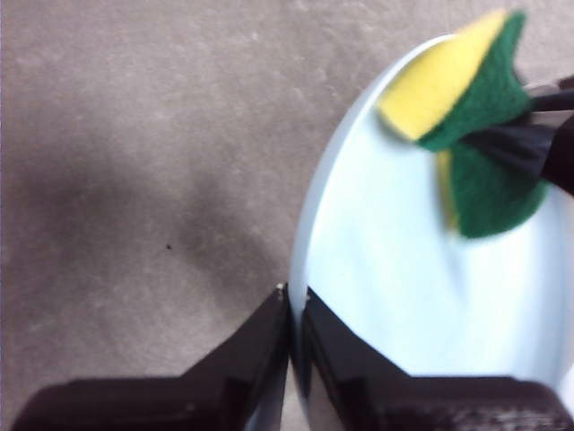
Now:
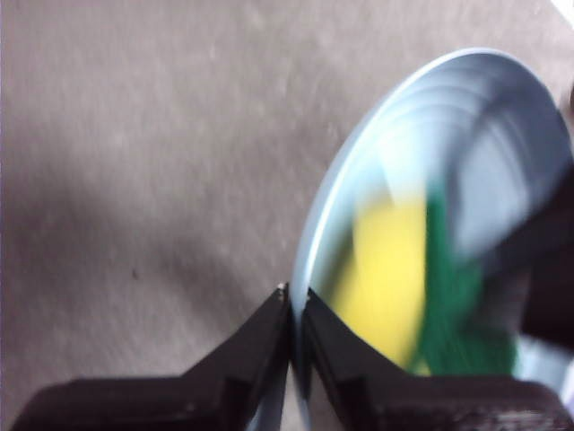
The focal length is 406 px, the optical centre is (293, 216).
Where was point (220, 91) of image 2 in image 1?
[259, 71]
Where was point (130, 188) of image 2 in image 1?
[168, 161]
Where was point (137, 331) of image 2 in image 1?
[169, 301]
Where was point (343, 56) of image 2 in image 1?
[385, 42]
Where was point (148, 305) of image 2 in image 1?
[180, 277]
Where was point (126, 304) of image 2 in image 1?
[160, 274]
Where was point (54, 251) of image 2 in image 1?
[93, 218]
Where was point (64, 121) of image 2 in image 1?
[108, 93]
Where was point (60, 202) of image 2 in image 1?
[101, 171]
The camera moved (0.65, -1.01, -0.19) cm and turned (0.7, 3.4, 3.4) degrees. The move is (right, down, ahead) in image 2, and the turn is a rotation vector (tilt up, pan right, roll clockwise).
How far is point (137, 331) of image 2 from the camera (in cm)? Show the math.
Same point in image 1: (169, 301)
Lens distortion: small
Corrected for the turn = (169, 301) rotated by (-0.7, -3.4, -3.4) degrees = (147, 316)
Parallax in y = 316 - 331 = -15 px
Pixels from centre = 316 - 216 = 100 px
Depth = (focal length * move down - pixels from centre * move ahead) / parallax = (406 * (-1.01) - 100 * (-0.19)) / (-15) = (-410.06 - (-19)) / (-15) = -391.06 / (-15) = 26.1 cm
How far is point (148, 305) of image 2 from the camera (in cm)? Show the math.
Same point in image 1: (180, 277)
Lens distortion: small
Corrected for the turn = (180, 277) rotated by (-0.7, -3.4, -3.4) degrees = (157, 291)
Parallax in y = 291 - 305 = -14 px
Pixels from centre = 291 - 216 = 75 px
Depth = (focal length * move down - pixels from centre * move ahead) / parallax = (406 * (-1.01) - 75 * (-0.19)) / (-14) = (-410.06 - (-14.25)) / (-14) = -395.81 / (-14) = 28.3 cm
